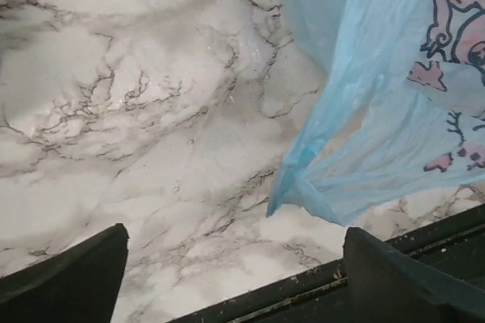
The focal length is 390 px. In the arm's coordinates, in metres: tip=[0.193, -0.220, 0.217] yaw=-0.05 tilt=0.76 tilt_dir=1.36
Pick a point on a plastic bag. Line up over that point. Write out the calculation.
Plastic bag: pixel (439, 38)
Where the gripper would land: (209, 181)
Offset right in the picture ≈ 0.209 m
Offset up in the picture ≈ 0.127 m
Picture right, in the arm's axes = (cos(yaw), sin(yaw)) = (cos(-0.05), sin(-0.05)) = (0.999, -0.050)
Picture up, in the arm's axes = (-sin(yaw), cos(yaw)) = (0.050, 0.999)
Move = offset right × picture right + offset up × picture up = 0.209 × (0.999, -0.050) + 0.127 × (0.050, 0.999) = (0.215, 0.116) m
New position = tip + move = (0.193, -0.220) + (0.215, 0.116) = (0.408, -0.104) m
Distance to move = √(0.215² + 0.116²) = 0.244 m
Lined up already (within 0.02 m)? 0.244 ≥ 0.02, so no
